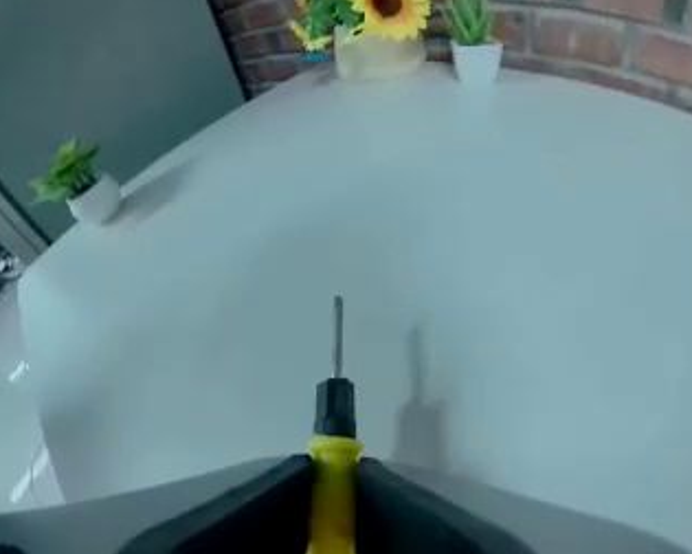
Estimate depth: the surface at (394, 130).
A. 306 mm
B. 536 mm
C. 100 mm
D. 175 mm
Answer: A.
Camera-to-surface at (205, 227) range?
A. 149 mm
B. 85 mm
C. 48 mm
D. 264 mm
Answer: D.
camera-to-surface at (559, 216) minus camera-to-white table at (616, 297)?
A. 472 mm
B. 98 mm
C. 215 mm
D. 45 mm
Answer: D.
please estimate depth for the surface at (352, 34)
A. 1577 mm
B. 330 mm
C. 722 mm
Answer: B.
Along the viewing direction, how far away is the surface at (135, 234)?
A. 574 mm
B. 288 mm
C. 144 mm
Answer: B.
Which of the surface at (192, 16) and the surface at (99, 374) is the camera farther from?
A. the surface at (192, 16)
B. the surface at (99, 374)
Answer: A.
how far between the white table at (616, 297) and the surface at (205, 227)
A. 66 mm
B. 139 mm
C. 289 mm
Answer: C.
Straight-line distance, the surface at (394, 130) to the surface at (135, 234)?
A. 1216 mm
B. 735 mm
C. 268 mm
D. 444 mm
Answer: C.
